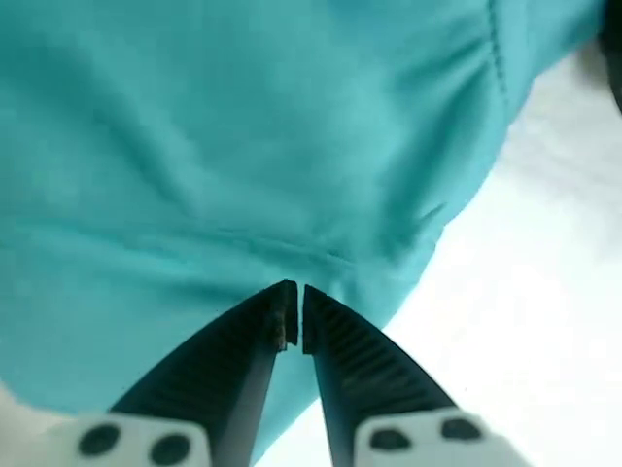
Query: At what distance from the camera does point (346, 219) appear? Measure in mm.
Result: 130
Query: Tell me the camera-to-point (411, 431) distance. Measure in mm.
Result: 75
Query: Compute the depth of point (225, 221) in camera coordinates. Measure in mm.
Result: 130
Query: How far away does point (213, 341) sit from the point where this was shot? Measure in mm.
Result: 104
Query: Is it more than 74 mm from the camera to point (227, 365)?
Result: yes
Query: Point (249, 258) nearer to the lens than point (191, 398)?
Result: no
